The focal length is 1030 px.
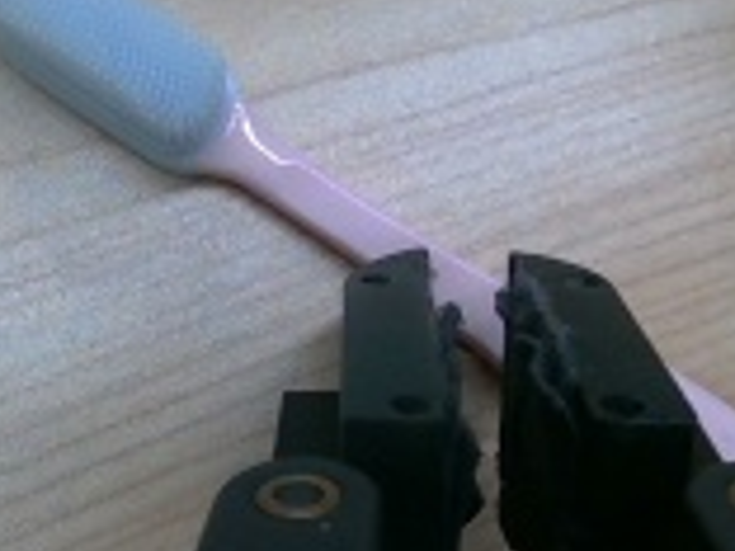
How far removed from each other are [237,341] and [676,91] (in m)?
0.061

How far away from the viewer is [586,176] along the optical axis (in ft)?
0.398

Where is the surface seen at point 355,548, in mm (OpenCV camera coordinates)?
(-1, 17, 64)

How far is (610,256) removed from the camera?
0.120m

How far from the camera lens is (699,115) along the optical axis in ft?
0.413

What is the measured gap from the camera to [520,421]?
0.086 metres

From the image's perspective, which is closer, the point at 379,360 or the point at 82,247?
the point at 379,360

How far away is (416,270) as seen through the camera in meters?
0.095

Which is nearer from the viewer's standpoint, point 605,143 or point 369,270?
point 369,270

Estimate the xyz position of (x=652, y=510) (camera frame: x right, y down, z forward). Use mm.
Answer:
(21, 17, 75)

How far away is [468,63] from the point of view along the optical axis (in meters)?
0.121

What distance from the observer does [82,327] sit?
0.107 meters

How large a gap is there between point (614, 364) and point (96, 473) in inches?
2.16

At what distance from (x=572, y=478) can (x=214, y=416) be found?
0.149 feet

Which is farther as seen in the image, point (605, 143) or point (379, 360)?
point (605, 143)

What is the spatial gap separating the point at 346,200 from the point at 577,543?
2.01 inches

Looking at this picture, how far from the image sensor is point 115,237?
11.0 centimetres

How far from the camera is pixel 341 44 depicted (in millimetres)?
119

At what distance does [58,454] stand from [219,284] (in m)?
0.024

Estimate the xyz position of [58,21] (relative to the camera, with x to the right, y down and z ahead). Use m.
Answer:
(-0.032, -0.026, 0.106)

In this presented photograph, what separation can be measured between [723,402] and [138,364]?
0.067m
